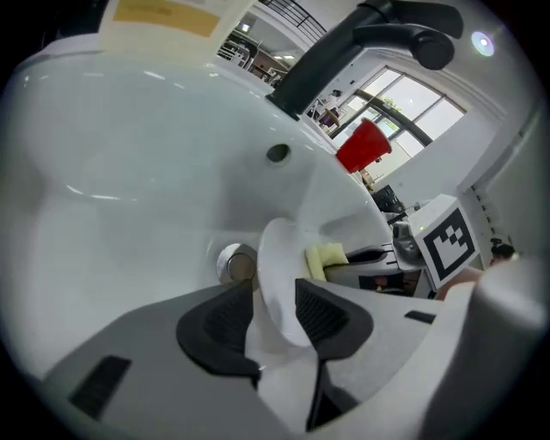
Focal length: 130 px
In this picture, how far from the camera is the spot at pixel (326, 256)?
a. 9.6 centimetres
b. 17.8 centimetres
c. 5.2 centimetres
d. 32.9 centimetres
b
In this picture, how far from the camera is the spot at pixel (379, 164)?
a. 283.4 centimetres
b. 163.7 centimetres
a
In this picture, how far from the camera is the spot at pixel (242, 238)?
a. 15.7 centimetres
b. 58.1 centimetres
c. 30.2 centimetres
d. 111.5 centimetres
a
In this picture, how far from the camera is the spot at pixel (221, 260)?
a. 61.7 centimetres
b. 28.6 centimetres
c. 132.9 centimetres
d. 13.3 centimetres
d
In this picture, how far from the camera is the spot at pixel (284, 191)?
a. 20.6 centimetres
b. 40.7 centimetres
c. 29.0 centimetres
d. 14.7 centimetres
d
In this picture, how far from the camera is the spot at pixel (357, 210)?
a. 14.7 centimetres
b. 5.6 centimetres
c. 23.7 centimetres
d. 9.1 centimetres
c
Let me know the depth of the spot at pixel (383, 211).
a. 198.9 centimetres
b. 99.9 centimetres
a
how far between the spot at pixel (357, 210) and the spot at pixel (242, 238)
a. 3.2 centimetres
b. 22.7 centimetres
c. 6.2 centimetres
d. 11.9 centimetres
b
